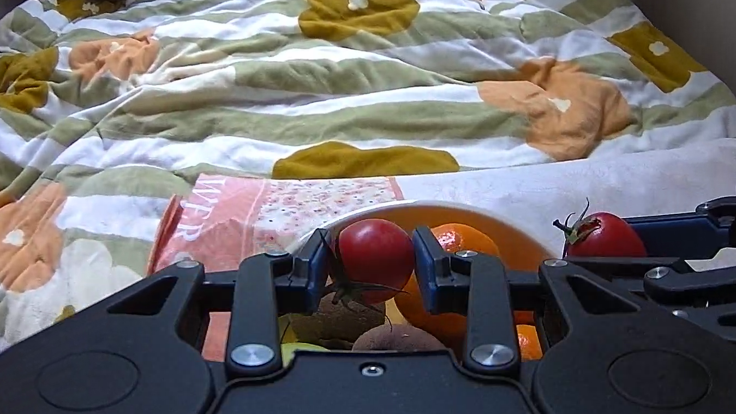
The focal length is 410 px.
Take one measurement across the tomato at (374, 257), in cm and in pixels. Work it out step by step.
Real size: about 3.1 cm
Edge pixels: (372, 304), (376, 218)
Size in pixels = sqrt((376 - 372)^2 + (304 - 218)^2) = 86 px
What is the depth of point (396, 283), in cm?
13.4
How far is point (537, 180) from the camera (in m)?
0.307
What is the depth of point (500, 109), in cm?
61.5
